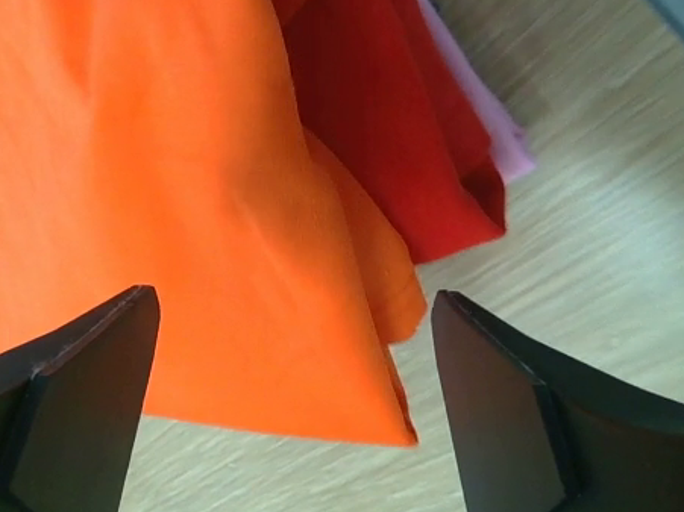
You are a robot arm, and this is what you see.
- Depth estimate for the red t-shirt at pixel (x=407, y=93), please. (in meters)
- 0.183 meters.
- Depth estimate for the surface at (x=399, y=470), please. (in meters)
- 0.340 meters.
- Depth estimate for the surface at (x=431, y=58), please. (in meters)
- 0.184 meters.
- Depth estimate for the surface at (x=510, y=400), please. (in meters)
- 0.098 meters.
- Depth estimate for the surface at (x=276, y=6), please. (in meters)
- 0.170 meters.
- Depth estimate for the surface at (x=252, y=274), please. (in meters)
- 0.193 meters.
